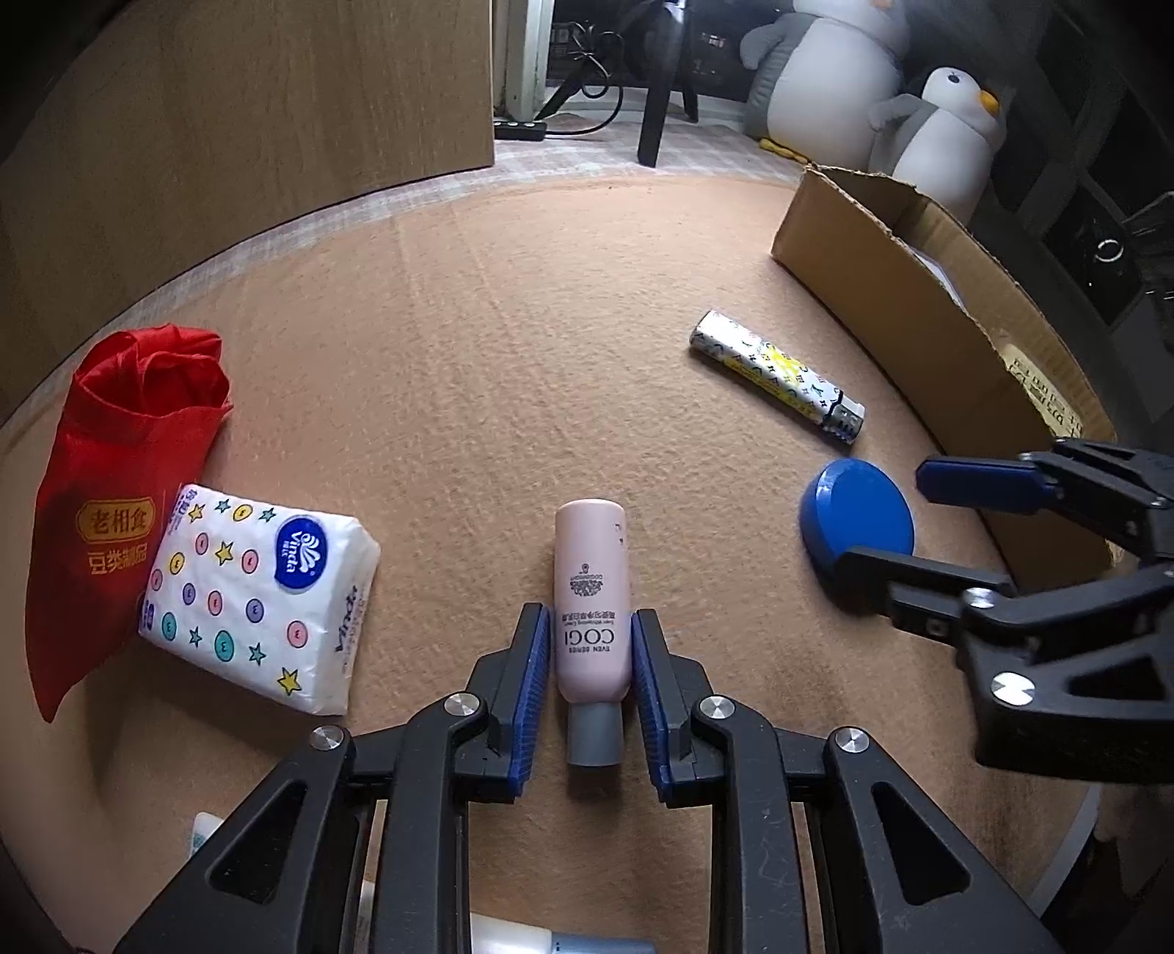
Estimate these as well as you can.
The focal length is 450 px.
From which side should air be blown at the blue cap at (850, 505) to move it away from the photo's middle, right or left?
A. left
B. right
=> A. left
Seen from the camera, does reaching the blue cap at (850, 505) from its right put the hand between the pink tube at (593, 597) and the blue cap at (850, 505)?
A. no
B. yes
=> A. no
